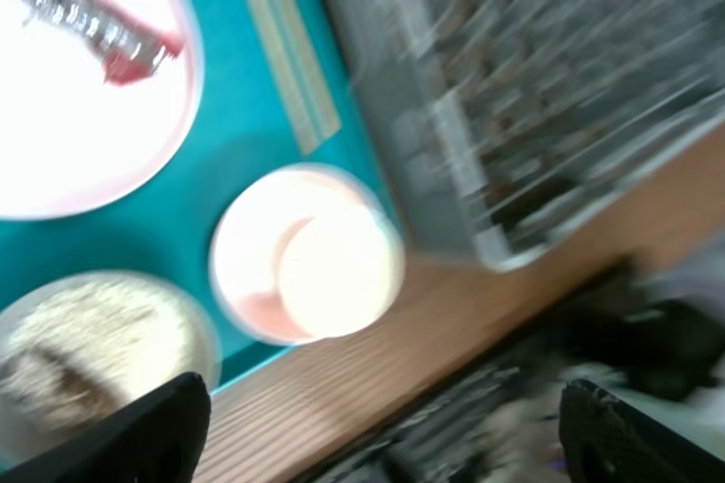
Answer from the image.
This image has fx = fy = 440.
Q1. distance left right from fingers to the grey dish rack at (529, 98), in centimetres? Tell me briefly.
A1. From here, 13.8 cm to the right.

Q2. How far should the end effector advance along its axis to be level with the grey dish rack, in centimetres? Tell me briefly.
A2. Still 36.9 cm.

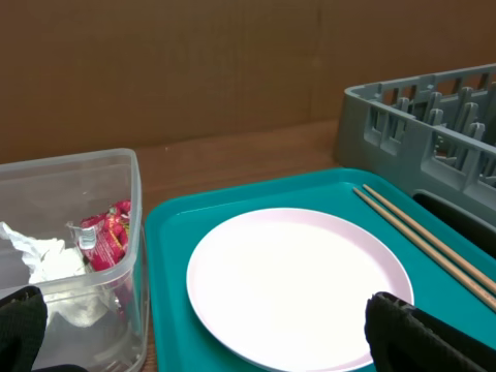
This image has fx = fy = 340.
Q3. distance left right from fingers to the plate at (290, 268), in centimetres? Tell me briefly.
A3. From here, 7.8 cm to the right.

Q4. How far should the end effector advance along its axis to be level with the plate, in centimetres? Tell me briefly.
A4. Still 17.8 cm.

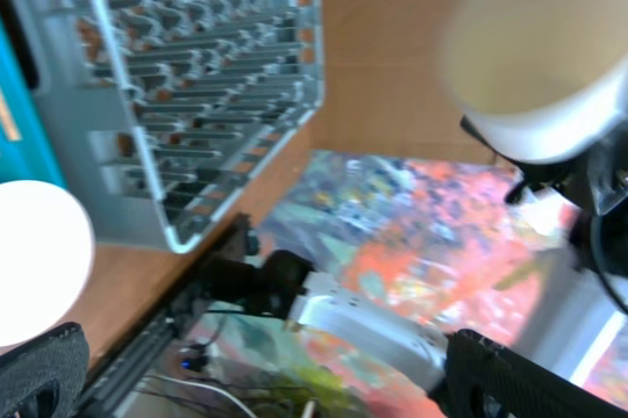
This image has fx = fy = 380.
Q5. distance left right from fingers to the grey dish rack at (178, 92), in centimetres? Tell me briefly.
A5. From here, 11.1 cm to the left.

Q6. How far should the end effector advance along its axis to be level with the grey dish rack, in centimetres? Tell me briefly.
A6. Still 40.6 cm.

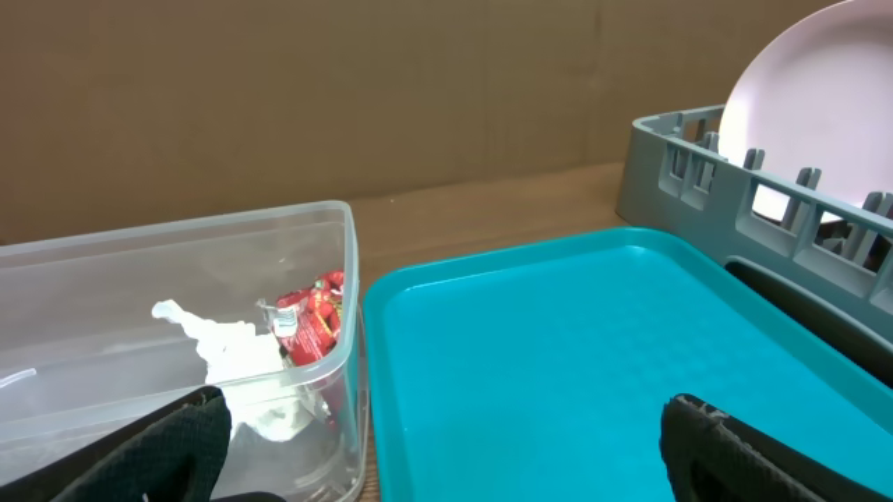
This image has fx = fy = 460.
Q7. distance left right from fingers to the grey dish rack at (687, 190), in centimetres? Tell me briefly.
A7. From here, 22.0 cm to the right.

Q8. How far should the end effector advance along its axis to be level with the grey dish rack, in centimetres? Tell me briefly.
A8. Still 32.8 cm.

